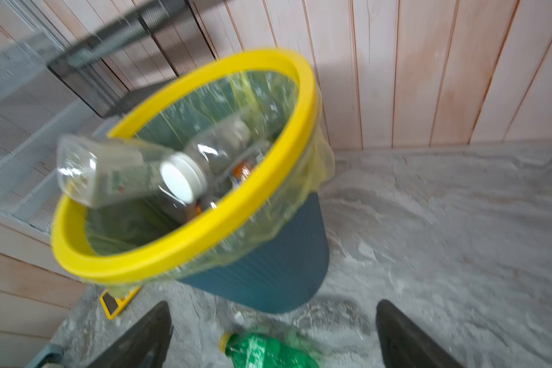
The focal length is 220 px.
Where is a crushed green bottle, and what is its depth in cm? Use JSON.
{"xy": [272, 361], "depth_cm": 29.6}
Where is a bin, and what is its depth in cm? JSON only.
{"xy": [262, 267], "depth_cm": 21.1}
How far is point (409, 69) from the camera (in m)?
0.38
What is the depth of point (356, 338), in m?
0.31
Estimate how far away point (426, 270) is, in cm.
32.7
